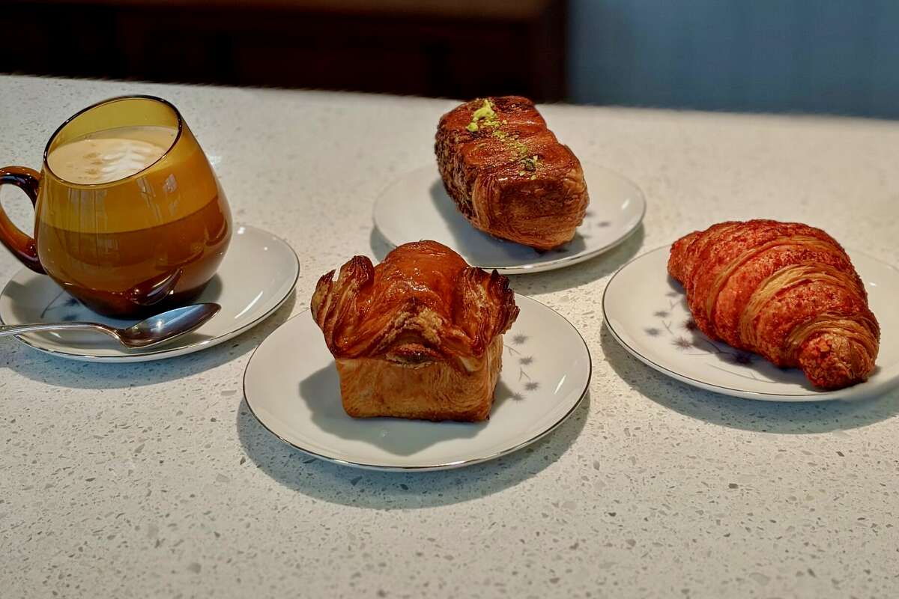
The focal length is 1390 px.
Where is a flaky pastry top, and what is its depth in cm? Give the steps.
Location: (413, 307)
Opposite edges: (312, 307), (517, 307)
Size in pixels = 517 - 312 = 205 px
Real size ≈ 9.1 cm
Depth = focal length * real size / size in pixels = 1390 * 9.1 / 205 = 61.7 cm
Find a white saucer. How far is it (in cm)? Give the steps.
Location: (419, 444)
Opposite edges: (249, 406), (586, 387)
Size in pixels = sqrt((586 - 249)^2 + (406 - 387)^2) = 338 px
Real size ≈ 15.3 cm
Depth = focal length * real size / size in pixels = 1390 * 15.3 / 338 = 62.9 cm
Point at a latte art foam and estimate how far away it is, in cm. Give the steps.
Location: (109, 153)
Opposite edges: (50, 169), (174, 138)
Size in pixels = sqrt((174 - 50)^2 + (169 - 138)^2) = 128 px
Real size ≈ 6.3 cm
Depth = focal length * real size / size in pixels = 1390 * 6.3 / 128 = 68.4 cm
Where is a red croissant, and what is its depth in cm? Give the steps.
Location: (779, 297)
Opposite edges: (679, 239), (876, 353)
Size in pixels = sqrt((876 - 679)^2 + (353 - 239)^2) = 228 px
Real size ≈ 10.7 cm
Depth = focal length * real size / size in pixels = 1390 * 10.7 / 228 = 65.2 cm
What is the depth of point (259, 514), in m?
0.595
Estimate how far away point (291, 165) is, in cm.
91.6
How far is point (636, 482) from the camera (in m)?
0.603
